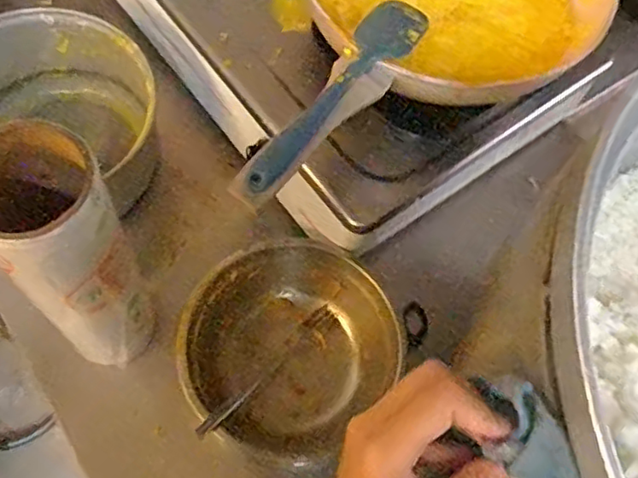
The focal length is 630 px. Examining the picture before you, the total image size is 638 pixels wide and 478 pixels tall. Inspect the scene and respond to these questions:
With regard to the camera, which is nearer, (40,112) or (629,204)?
(629,204)

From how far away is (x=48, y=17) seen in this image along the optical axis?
24.80 inches

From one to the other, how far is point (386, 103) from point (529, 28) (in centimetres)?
16.7

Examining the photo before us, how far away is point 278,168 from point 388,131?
192 millimetres

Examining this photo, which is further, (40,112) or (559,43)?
(40,112)

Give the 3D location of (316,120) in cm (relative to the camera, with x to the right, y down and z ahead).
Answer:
(-0.2, -9.4, 50.0)

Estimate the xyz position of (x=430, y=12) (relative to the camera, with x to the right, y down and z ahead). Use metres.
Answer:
(0.114, -0.232, 0.650)

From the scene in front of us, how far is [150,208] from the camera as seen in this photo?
695 millimetres

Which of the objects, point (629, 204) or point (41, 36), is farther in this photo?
point (41, 36)

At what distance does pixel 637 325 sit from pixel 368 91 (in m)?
0.267

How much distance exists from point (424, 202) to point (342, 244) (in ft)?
0.333

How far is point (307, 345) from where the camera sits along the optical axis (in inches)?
26.45

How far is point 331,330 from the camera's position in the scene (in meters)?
0.675

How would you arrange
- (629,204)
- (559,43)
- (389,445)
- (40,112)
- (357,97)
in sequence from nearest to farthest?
(389,445), (629,204), (357,97), (559,43), (40,112)

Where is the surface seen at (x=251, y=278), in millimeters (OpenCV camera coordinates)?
(-69, 40, 636)

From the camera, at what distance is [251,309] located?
2.113 feet

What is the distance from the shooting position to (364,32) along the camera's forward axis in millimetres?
540

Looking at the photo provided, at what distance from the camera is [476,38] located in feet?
2.087

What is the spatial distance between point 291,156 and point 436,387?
0.238 meters

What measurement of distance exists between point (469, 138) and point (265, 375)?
321 millimetres

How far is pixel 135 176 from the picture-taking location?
0.675 m

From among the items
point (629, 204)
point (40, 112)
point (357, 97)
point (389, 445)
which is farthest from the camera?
point (40, 112)

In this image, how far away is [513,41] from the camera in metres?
0.632
